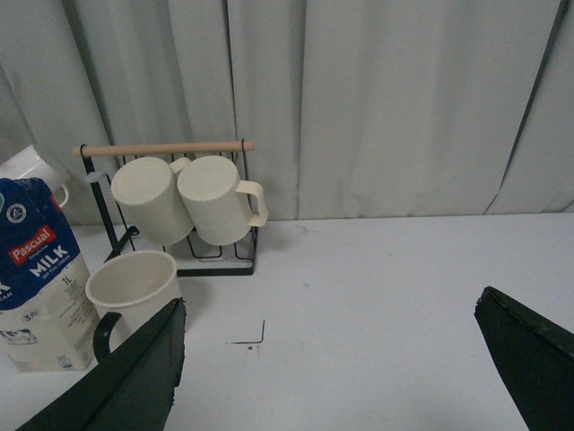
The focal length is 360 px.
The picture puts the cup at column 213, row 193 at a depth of 16.6 in.
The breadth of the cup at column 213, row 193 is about 3.5 in.
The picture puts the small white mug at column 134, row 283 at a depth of 17.3 in.
